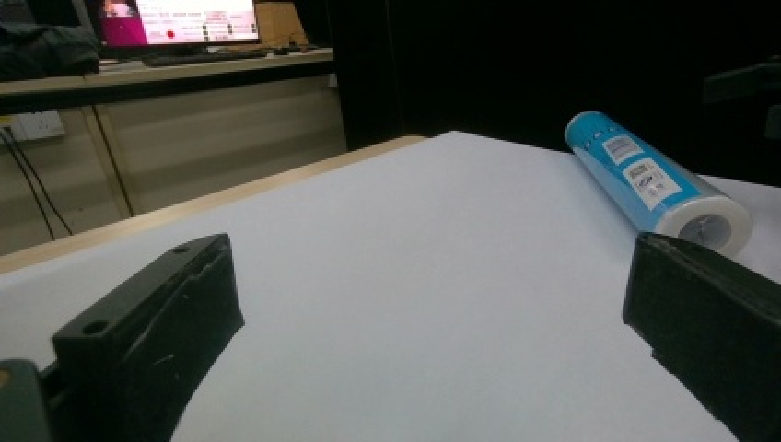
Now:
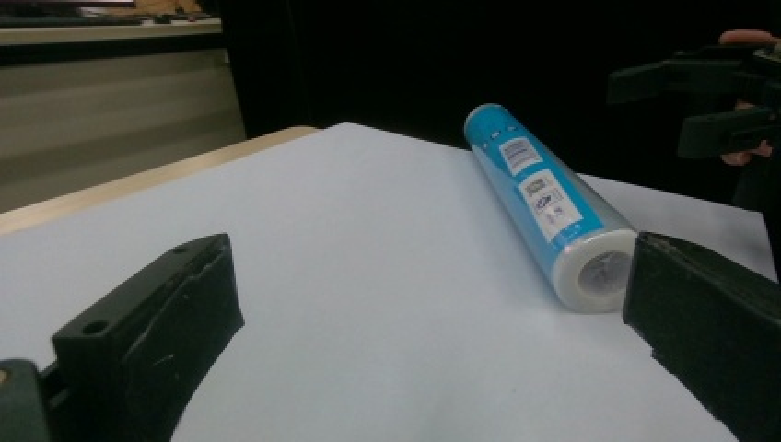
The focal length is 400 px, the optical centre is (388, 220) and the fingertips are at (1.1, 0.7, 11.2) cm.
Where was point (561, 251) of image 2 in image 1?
[662, 216]
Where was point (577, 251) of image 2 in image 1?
[676, 214]
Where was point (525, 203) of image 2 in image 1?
[629, 184]
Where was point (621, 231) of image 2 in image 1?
[717, 197]
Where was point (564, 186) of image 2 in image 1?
[664, 169]
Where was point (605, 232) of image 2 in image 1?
[702, 198]
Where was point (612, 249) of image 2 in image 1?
[708, 212]
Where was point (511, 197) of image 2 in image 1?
[614, 183]
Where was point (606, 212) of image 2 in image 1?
[704, 186]
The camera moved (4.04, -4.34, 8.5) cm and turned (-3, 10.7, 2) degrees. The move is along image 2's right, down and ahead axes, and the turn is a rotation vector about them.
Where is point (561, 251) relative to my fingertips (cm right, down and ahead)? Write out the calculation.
Match in image 1: (662, 216)
Lens distortion: small
Corrected for the turn = (662, 216) rotated by (3, -10.7, -2) degrees = (564, 189)
Shift in y = 189 - 251 = -62 px
Pixels from centre = 189 - 220 = -31 px
Depth = (focal length * move down - pixels from centre * move ahead) / shift = (400 * (-4.34) - (-31) * 8.5) / (-62) = (-1736 - (-263.5)) / (-62) = -1472.5 / (-62) = 23.8 cm
Right of the camera = (x - centre x) * depth / focal length = (561 - 388) * 23.8 / 400 = 10.3 cm
Down from the camera = (y - centre y) * depth / focal length = (251 - 220) * 23.8 / 400 = 1.8 cm
From the fingertips = (right, down, depth) - fingertips = (10.3, 1.8, 23.8) - (1.1, 0.7, 11.2) = (9.2, 1.1, 12.6) cm
Would closing now pinch that exact spot? no
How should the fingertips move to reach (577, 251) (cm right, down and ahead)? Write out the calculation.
Match in image 1: (676, 214)
Lens distortion: small
Corrected for the turn = (676, 214) rotated by (3, -10.7, -2) degrees = (575, 187)
Shift in y = 187 - 251 = -64 px
Pixels from centre = 187 - 220 = -33 px
Depth = (focal length * move down - pixels from centre * move ahead) / shift = (400 * (-4.34) - (-33) * 8.5) / (-64) = (-1736 - (-280.5)) / (-64) = -1455.5 / (-64) = 22.7 cm
Right of the camera = (x - centre x) * depth / focal length = (577 - 388) * 22.7 / 400 = 10.7 cm
Down from the camera = (y - centre y) * depth / focal length = (251 - 220) * 22.7 / 400 = 1.8 cm
From the fingertips = (right, down, depth) - fingertips = (10.7, 1.8, 22.7) - (1.1, 0.7, 11.2) = (9.6, 1.1, 11.5) cm
Would closing now pinch that exact spot? no
